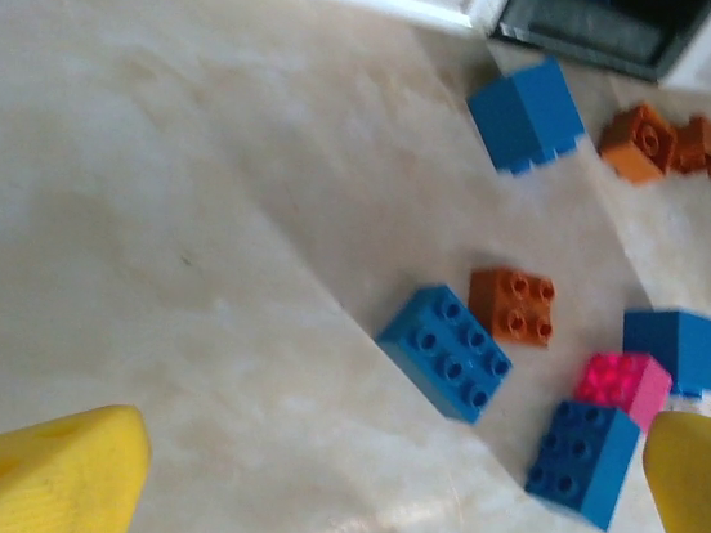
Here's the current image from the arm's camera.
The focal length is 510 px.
Reply with right or left: which side of the loose pink brick seen at x=622, y=381 is the blue brick seen at x=445, y=352 on in the image? Return JSON. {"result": "left"}
For the orange brick seen at x=513, y=305 to end up at the loose pink brick seen at x=622, y=381, does it shift right or left? Return JSON. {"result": "right"}
Is the blue brick seen at x=445, y=352 too wide for the robot's fingers, which open to 6.5 cm? Return JSON. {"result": false}
Looking at the gripper camera image, is the orange brick seen at x=513, y=305 wider than 7 cm? Return JSON. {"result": false}
